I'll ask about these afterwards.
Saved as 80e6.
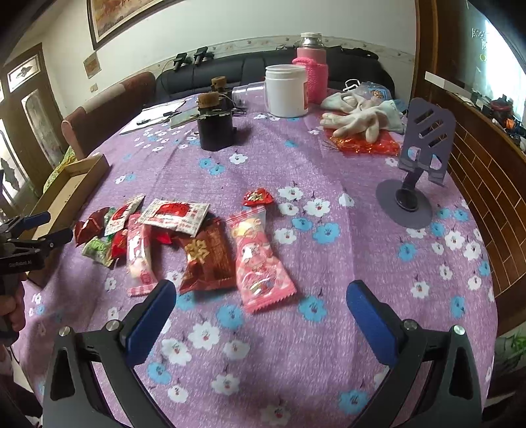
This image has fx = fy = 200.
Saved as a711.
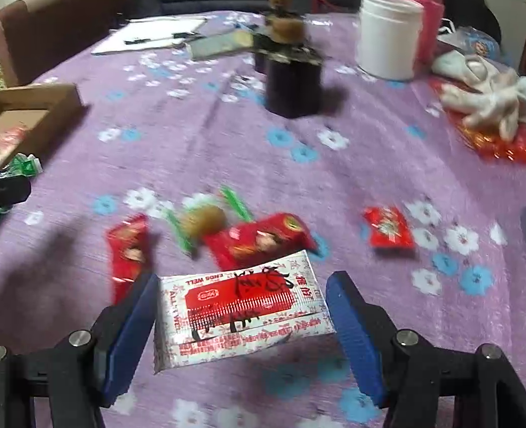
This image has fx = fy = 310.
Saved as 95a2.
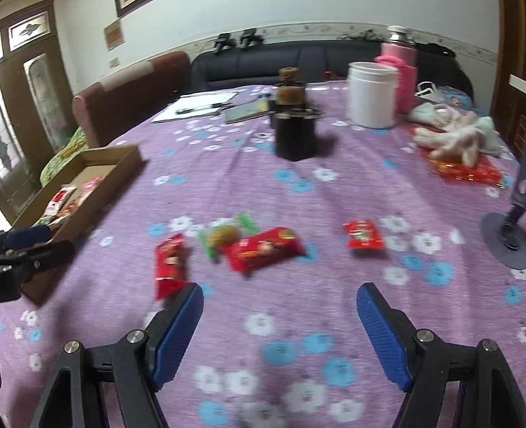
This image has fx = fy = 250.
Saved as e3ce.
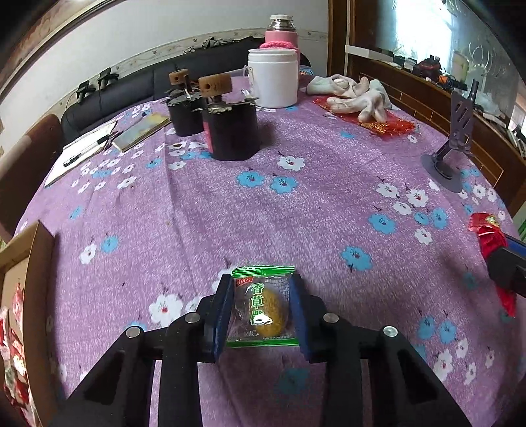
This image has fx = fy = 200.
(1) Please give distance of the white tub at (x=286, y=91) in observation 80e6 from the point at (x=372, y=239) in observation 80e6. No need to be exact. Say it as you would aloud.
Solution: Twelve inches
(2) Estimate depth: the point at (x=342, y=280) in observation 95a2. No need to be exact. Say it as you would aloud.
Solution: Seven inches
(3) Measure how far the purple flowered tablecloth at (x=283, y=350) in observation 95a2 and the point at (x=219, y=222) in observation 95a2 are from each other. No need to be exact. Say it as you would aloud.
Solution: Six inches
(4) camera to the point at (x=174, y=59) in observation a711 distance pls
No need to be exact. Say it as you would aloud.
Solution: Seventeen inches
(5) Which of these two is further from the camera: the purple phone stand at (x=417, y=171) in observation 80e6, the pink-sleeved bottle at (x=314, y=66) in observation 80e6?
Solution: The pink-sleeved bottle
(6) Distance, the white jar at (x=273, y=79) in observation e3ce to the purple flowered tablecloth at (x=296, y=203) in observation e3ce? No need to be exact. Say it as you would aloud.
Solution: Nine inches
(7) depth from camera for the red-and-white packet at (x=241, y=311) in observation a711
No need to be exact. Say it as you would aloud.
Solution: Four inches
